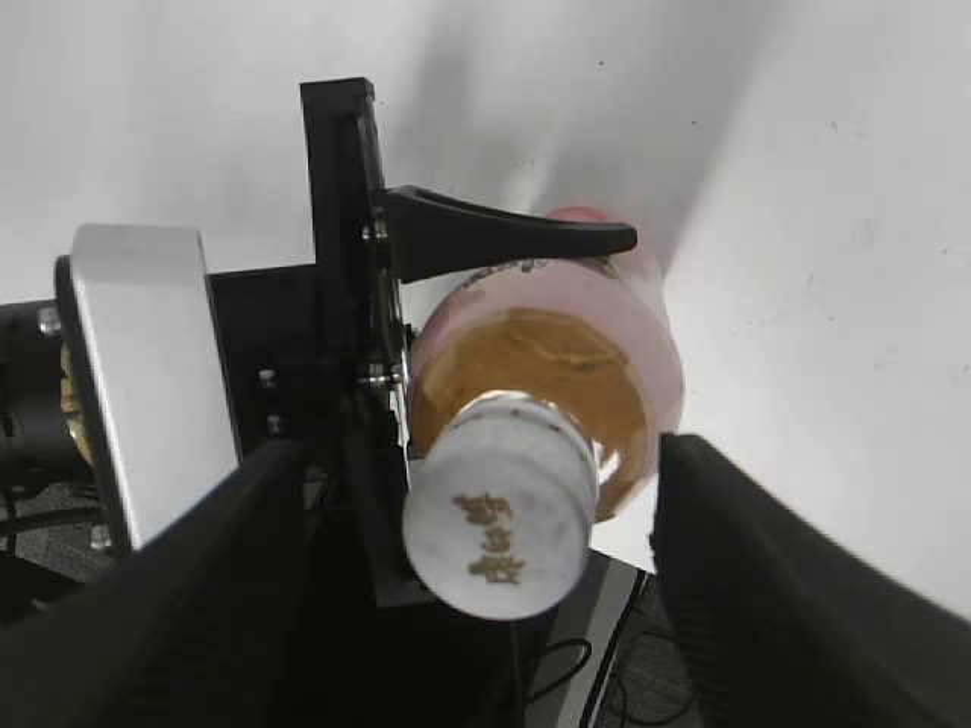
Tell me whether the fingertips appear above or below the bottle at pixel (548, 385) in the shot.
The fingertips appear below the bottle at pixel (548, 385) in the shot.
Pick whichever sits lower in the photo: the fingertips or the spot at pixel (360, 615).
In the photo, the spot at pixel (360, 615) appears lower than the fingertips.
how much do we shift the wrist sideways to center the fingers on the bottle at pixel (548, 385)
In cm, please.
1.3 cm to the right or so.
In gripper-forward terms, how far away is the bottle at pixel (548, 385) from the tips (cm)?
It's 2.2 cm.
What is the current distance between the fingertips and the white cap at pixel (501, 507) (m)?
About 0.012 m straight-line.
